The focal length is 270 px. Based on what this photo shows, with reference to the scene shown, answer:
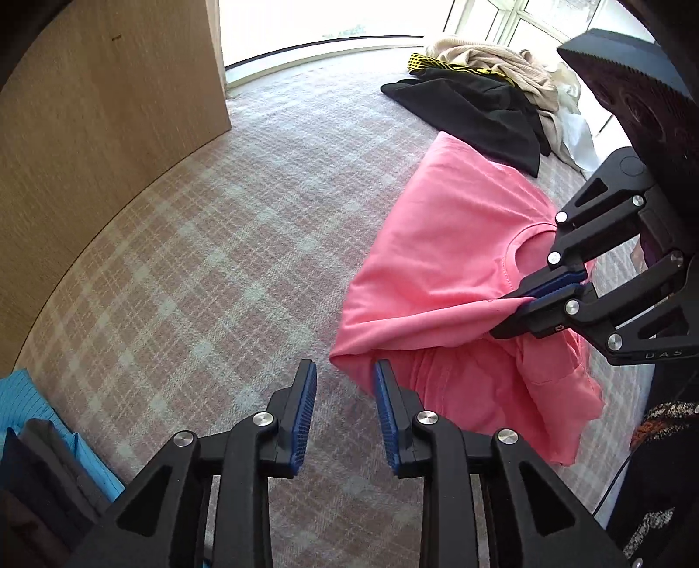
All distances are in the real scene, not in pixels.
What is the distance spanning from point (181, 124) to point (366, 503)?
287mm

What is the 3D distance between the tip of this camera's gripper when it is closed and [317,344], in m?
0.017

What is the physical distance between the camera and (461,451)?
5.9 centimetres

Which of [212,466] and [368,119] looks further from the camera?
[368,119]

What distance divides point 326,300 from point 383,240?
0.044 metres

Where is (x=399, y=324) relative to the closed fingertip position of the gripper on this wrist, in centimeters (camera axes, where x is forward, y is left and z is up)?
(-1.4, -2.4, 2.1)

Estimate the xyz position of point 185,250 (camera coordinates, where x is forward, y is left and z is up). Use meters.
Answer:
(0.141, 0.097, 0.027)

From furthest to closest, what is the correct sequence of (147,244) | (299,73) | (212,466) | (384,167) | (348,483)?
(299,73) > (384,167) > (147,244) > (348,483) > (212,466)

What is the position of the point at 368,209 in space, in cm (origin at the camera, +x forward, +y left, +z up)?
(16.8, -1.5, 5.5)

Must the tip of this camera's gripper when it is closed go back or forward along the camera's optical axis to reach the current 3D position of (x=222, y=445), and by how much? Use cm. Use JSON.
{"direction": "back", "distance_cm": 6.5}

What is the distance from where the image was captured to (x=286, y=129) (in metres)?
0.192

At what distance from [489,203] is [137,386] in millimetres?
249

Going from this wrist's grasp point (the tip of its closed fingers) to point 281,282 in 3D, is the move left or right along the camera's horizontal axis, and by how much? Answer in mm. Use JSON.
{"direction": "left", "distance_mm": 34}

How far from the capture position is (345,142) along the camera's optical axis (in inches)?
7.54

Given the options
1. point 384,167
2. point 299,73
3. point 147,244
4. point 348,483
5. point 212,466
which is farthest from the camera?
point 299,73

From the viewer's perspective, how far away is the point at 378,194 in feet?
0.573

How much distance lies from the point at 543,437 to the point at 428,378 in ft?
0.280

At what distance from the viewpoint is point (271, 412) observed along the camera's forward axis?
0.082m

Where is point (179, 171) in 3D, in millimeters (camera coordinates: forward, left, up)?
(165, 130, 97)

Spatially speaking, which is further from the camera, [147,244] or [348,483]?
[147,244]

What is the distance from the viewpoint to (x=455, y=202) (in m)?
0.156

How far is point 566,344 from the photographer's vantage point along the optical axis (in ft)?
0.332

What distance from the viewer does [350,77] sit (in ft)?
0.820

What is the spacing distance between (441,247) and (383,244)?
34 mm

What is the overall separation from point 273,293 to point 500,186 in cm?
18.1

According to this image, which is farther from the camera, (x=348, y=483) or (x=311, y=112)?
(x=311, y=112)

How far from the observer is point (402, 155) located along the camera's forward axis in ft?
0.647
